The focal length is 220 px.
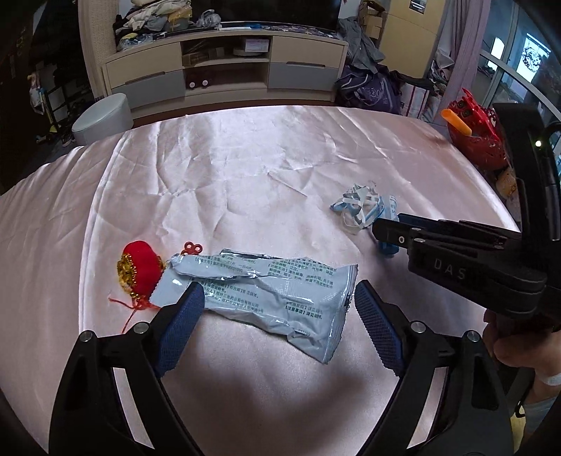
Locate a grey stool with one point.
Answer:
(103,117)

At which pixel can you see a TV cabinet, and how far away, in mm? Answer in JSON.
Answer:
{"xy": [224, 70], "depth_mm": 1114}

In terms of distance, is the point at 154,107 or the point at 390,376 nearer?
the point at 390,376

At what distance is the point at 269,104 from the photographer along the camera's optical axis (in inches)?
47.31

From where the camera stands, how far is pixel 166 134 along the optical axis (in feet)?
0.795

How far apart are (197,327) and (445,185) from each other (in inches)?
13.81

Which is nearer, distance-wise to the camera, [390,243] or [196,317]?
[196,317]

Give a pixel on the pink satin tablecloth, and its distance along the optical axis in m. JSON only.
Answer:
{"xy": [245, 168], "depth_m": 0.215}

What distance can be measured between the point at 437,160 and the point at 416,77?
5.342 feet

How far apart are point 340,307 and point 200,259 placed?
3.92 inches

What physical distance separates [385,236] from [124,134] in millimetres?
363

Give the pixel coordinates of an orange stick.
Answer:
(457, 122)

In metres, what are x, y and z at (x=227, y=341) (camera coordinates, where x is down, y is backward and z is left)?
(0.075, -0.122, 0.035)

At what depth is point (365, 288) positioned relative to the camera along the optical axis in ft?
0.334

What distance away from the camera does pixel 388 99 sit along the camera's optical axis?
3.873 ft

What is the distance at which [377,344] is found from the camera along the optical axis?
0.258 ft

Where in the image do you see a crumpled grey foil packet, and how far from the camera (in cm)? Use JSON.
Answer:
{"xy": [266, 291], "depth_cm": 12.7}

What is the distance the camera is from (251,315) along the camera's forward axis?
0.394 feet

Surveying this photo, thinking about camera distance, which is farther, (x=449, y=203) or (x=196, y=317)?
(x=449, y=203)

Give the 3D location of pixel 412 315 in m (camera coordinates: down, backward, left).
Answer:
(0.073, -0.142, -0.107)

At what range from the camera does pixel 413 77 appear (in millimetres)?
1168

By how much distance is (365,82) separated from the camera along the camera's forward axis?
45.53 inches
